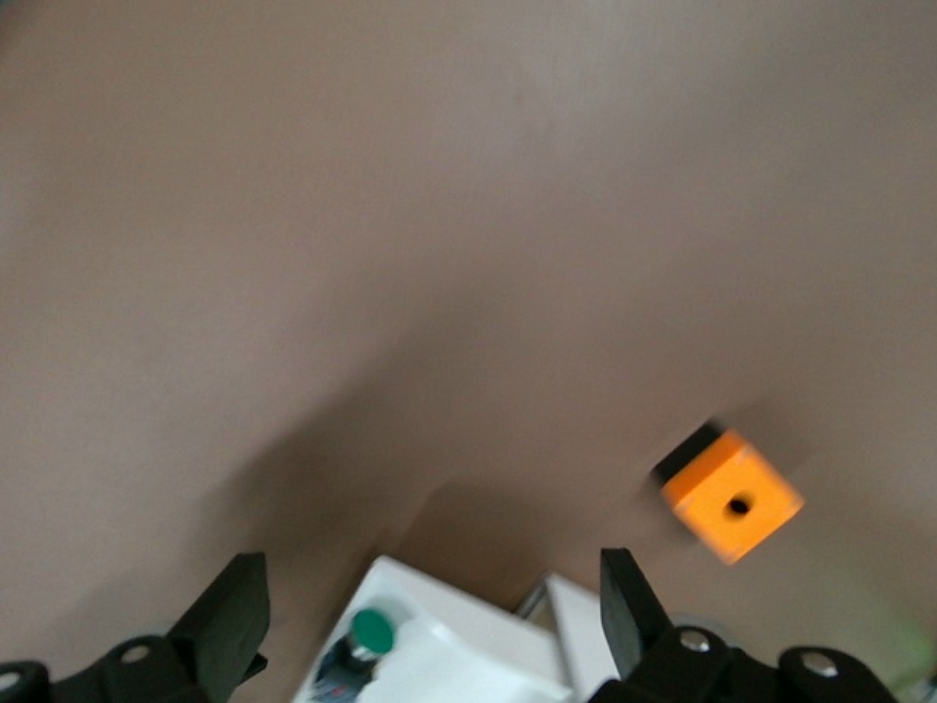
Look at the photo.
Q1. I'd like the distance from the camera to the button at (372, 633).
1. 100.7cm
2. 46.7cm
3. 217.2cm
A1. 2. 46.7cm

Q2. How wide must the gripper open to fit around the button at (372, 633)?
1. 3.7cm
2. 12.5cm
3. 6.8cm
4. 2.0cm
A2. 1. 3.7cm

